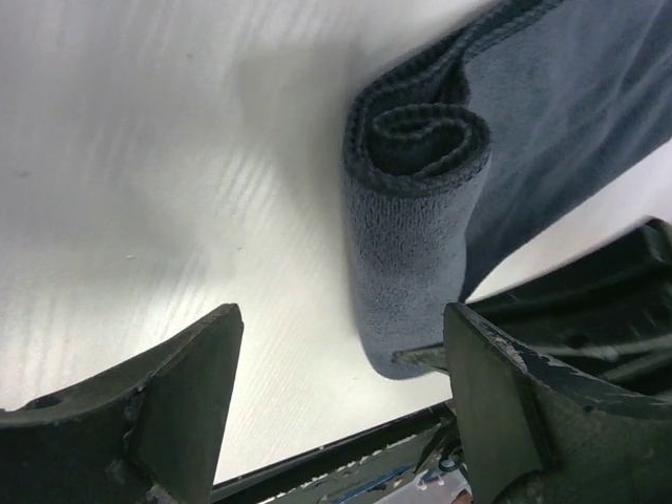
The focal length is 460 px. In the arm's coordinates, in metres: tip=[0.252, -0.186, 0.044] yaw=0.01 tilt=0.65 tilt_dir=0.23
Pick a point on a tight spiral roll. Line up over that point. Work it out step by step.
Tight spiral roll: pixel (410, 231)
Going straight down, the gripper lands at: (283, 251)
Error right in the picture ≈ 0.030 m
Error up in the picture ≈ 0.018 m
Picture right, in the arm's axes = (cos(yaw), sin(yaw)) = (cos(0.01), sin(0.01)) = (1.000, 0.010)
Picture up, in the arm's axes = (-sin(yaw), cos(yaw)) = (-0.010, 1.000)
Move = error right × picture right + error up × picture up = 0.030 × (1.000, 0.010) + 0.018 × (-0.010, 1.000) = (0.030, 0.018) m
New position = tip + move = (0.252, -0.186) + (0.030, 0.018) = (0.282, -0.168) m
Distance to move = √(0.030² + 0.018²) = 0.035 m
Lined up already (within 0.02 m)? 0.035 ≥ 0.02, so no
